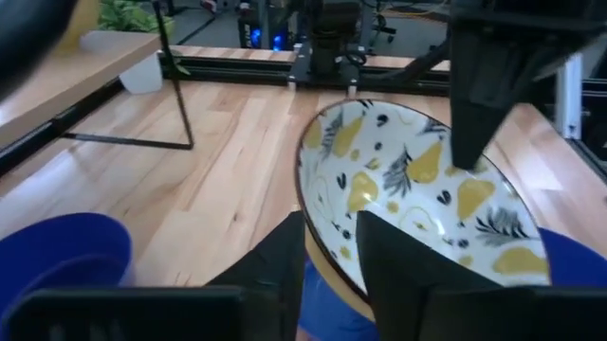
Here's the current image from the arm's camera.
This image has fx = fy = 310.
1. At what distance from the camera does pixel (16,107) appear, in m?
0.203 meters.
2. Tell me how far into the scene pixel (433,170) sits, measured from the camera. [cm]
19.1 centimeters.
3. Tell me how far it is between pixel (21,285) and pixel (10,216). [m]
0.119 meters.
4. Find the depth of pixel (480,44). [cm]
15.6 centimeters.
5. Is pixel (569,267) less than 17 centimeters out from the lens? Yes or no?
No.
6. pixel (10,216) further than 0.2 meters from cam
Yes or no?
Yes.
